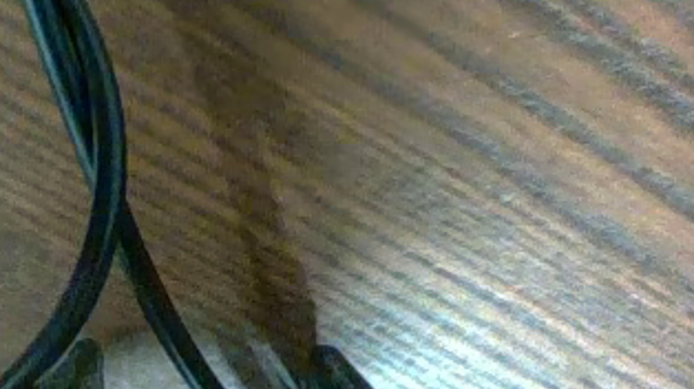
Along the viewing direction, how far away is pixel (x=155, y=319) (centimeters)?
About 9.6cm.
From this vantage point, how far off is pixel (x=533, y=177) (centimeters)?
About 10.5cm.
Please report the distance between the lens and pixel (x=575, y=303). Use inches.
4.4in from the camera.
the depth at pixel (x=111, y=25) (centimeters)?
It's 8.7cm away.
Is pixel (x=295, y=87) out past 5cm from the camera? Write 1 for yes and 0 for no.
1
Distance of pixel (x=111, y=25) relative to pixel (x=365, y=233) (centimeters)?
My estimate is 4.4cm.
